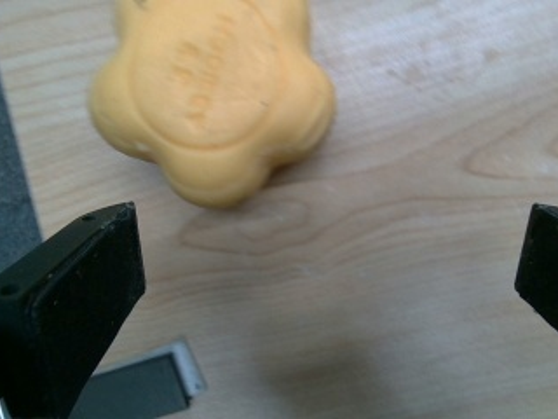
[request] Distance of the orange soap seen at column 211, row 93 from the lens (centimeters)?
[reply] Roughly 9.2 cm from the viewpoint.
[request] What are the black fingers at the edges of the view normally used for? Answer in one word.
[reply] Gripping
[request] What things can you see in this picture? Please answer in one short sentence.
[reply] A yellow-orange flower-shaped object and a dark grey item with a light edge are on a wood-grain surface, with black gripper fingers at the sides.
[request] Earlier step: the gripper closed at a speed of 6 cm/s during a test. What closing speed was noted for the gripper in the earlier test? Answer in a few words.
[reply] 6 cm/s
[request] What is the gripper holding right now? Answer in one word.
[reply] Nothing
